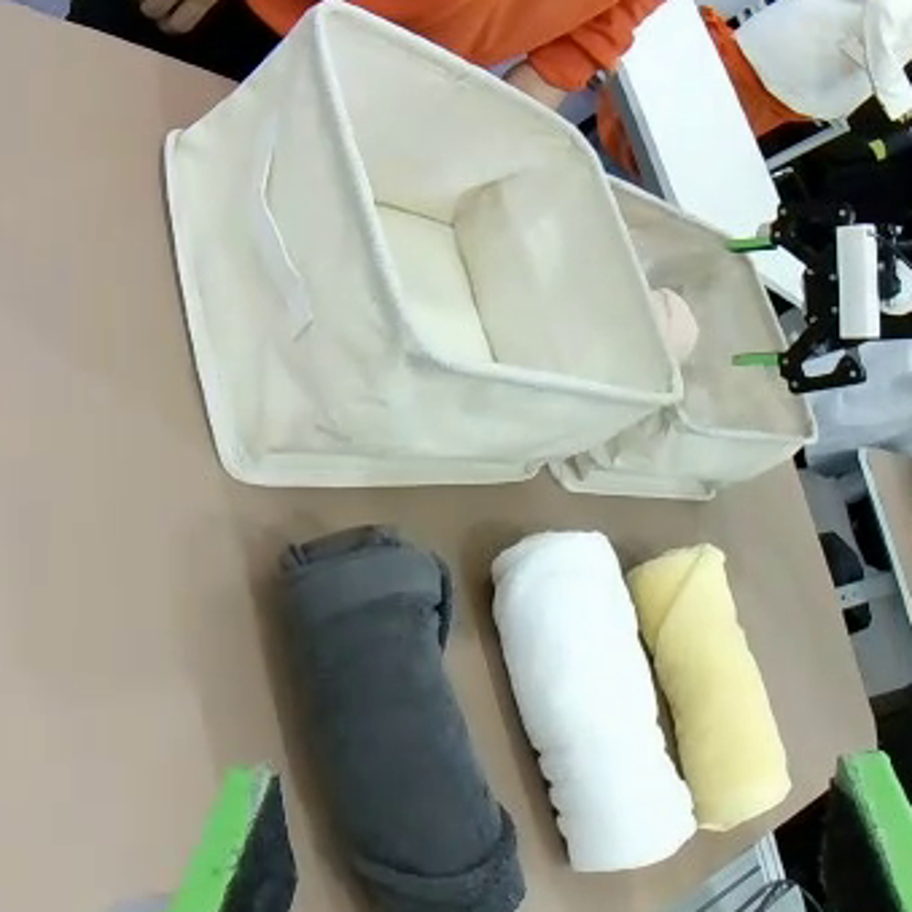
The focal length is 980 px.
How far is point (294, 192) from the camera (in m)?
0.44
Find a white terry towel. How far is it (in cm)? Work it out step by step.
Location: (566, 614)
Endpoints: (538, 534), (637, 864)
Apparent span = √((637 - 538)² + (864 - 534)²) = 345 px
Real span ≈ 20.6 cm
Distance = focal length × real span / apparent span = 980 × 20.6 / 345 = 58.5 cm
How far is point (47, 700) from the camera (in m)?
0.35
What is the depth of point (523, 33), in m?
0.80
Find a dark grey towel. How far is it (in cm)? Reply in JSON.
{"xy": [429, 838], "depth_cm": 41.9}
